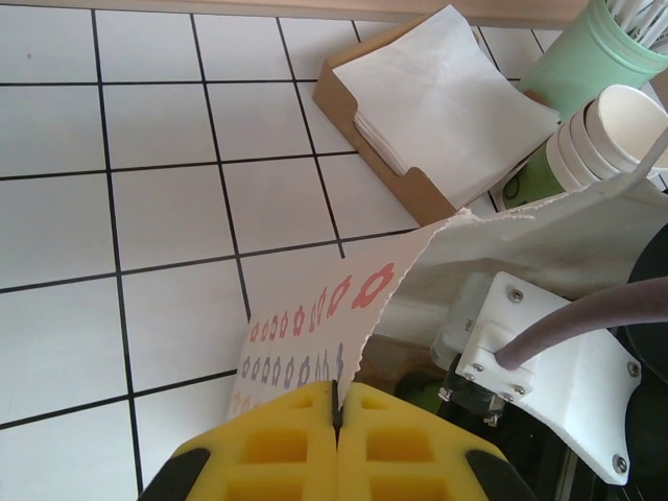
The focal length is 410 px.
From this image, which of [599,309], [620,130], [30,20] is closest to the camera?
[599,309]

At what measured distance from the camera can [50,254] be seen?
336mm

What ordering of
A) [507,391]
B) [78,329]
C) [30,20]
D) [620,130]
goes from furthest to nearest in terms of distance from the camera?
1. [30,20]
2. [620,130]
3. [78,329]
4. [507,391]

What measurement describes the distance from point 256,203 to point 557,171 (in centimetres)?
28.7

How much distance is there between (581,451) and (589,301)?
0.271ft

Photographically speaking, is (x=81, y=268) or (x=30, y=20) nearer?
(x=81, y=268)

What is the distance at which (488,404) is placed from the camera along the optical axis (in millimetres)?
162

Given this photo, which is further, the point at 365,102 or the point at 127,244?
the point at 365,102

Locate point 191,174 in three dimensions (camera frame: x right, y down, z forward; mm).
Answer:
(-134, -75, 394)

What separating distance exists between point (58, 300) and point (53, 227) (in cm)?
6.4

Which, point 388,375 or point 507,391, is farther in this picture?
point 388,375

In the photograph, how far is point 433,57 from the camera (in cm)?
46.6

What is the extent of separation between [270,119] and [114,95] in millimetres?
155

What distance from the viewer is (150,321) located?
33.8cm

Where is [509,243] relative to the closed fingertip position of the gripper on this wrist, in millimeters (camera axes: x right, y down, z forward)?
(68, -38, 66)

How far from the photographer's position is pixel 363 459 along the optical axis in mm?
62

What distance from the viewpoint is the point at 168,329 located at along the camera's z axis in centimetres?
33.9

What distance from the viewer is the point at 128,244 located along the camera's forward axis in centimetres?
35.5

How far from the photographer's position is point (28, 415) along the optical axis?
0.962 feet

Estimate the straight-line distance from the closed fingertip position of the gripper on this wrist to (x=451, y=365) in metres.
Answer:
0.083

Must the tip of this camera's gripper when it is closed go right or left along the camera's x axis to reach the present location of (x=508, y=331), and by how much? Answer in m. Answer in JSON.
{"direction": "right", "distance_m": 0.064}

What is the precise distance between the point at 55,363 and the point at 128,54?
312mm

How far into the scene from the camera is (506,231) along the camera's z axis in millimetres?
151

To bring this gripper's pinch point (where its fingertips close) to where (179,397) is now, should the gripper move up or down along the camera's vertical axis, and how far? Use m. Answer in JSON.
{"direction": "down", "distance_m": 0.079}

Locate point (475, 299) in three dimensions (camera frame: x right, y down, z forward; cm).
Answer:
(5.9, 1.9, 16.8)

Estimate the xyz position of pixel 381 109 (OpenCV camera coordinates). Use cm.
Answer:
(5.1, -14.9, 42.7)

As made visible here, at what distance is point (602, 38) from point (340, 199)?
0.308 meters
